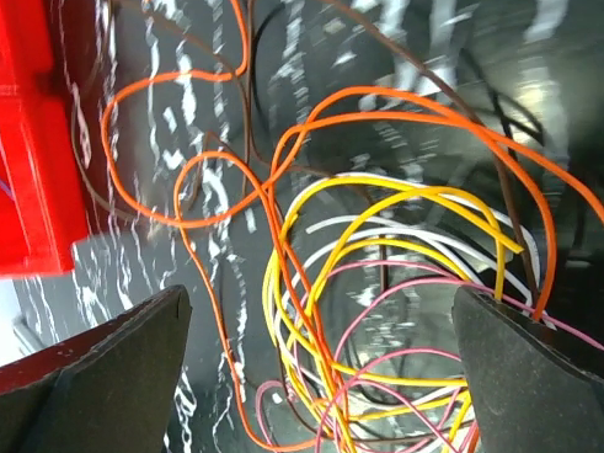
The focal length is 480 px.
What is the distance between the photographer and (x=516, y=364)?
0.10 metres

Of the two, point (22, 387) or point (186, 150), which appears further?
point (186, 150)

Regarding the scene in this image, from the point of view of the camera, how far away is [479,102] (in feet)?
0.42

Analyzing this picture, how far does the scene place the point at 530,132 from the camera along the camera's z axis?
120mm

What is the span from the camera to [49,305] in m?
0.51

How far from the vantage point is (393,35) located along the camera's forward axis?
0.14 m

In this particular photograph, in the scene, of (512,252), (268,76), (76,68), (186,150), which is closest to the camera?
(512,252)

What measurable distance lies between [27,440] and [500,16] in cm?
13.2

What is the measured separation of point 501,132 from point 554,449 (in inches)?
3.11

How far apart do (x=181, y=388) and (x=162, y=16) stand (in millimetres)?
232

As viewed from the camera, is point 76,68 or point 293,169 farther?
point 76,68

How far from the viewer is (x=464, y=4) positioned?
0.12m

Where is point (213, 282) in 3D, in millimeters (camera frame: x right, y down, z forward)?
(-46, 30, 256)

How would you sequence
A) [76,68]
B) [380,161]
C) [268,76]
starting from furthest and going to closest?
[76,68] > [268,76] > [380,161]

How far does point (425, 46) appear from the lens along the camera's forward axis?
13.4 cm

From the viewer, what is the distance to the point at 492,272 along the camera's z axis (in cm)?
13.9

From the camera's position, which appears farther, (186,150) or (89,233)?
(89,233)

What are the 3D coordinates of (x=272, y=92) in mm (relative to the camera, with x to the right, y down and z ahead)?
(-11, -50, 184)

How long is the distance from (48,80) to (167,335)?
25.6cm

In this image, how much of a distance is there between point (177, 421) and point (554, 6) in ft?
1.13

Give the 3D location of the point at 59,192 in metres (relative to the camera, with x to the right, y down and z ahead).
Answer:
(-0.159, -0.022, 0.323)

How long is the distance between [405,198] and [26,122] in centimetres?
25.0

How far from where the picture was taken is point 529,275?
129mm
